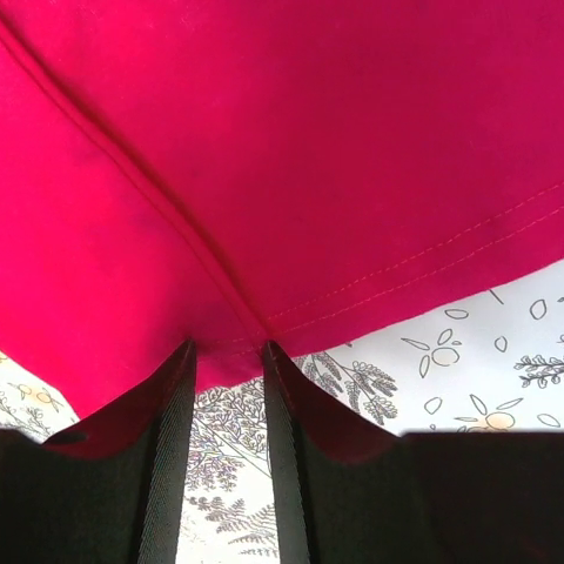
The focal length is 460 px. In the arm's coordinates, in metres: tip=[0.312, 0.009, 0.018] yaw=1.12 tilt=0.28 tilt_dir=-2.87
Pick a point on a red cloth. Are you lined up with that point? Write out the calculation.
Red cloth: pixel (112, 181)
Where the gripper would land: (228, 341)
Gap right in the picture ≈ -0.032 m
Gap up in the picture ≈ 0.052 m
Picture right, in the arm's axes = (cos(yaw), sin(yaw)) = (cos(1.12), sin(1.12)) = (0.436, 0.900)
Picture up, in the arm's axes = (-sin(yaw), cos(yaw)) = (-0.900, 0.436)
Move = gap right · picture right + gap up · picture up = -0.032 · (0.436, 0.900) + 0.052 · (-0.900, 0.436) = (-0.061, -0.006) m
Target = tip + move = (0.312, 0.009) + (-0.061, -0.006) = (0.251, 0.003) m
Distance to move = √((-0.061)² + (-0.006)²) = 0.061 m
Lined up (within 0.02 m)? 0.061 ≥ 0.02, so no
